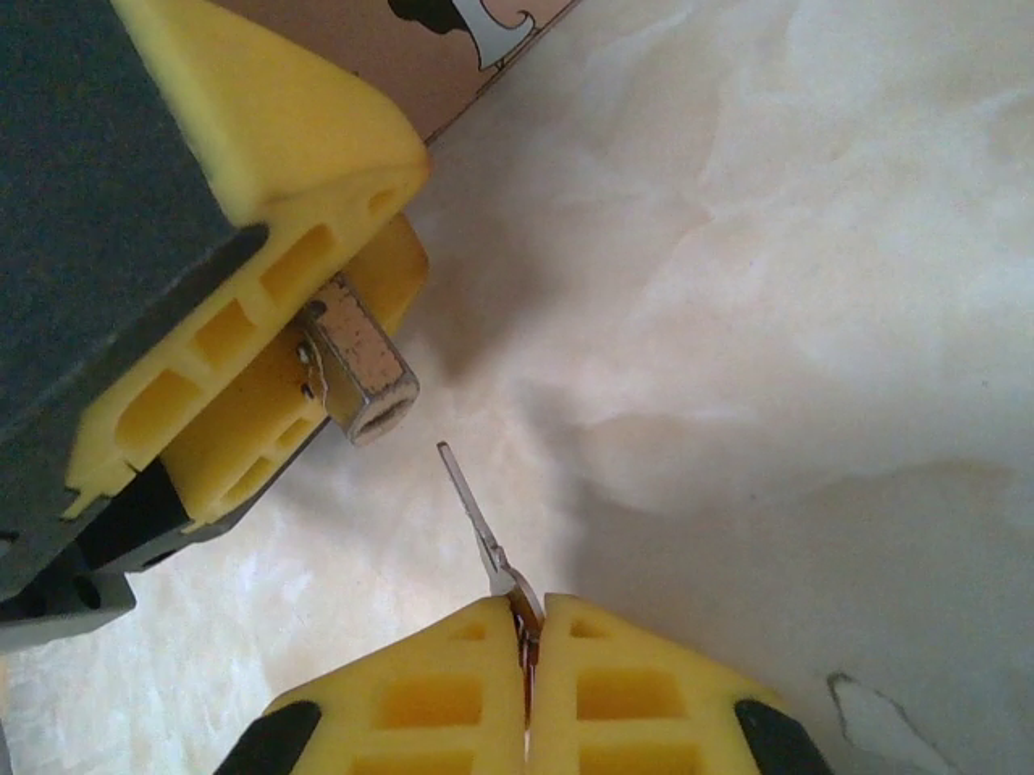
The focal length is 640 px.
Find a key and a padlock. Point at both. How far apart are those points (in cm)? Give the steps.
Key: at (474, 509), depth ~ 11.4 cm
Padlock: at (362, 375), depth ~ 8.6 cm
Difference across the image ~ 2.7 cm
Depth difference = 11.4 - 8.6 = 2.8 cm
Distance = sqrt(difference across the image**2 + depth difference**2) = sqrt(2.7**2 + 2.8**2) = 3.9 cm
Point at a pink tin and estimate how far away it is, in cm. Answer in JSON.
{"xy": [437, 65], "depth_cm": 12.3}
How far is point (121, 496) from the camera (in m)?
0.100
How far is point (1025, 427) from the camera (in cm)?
6.4
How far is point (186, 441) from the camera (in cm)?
10.2
